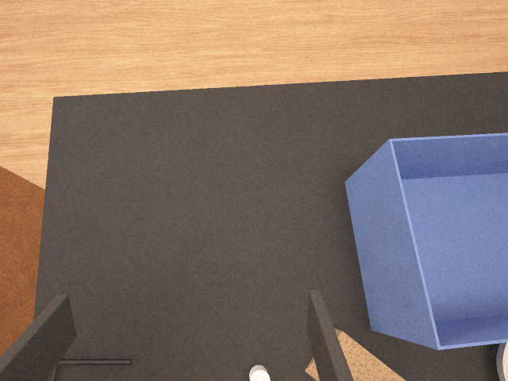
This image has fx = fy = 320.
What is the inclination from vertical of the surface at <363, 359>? 55 degrees.
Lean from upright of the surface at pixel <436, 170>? 0 degrees.
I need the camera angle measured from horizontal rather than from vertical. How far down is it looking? 72 degrees.
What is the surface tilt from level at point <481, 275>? 0 degrees.
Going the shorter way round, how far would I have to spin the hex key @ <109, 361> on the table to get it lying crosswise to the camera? 1 degree.
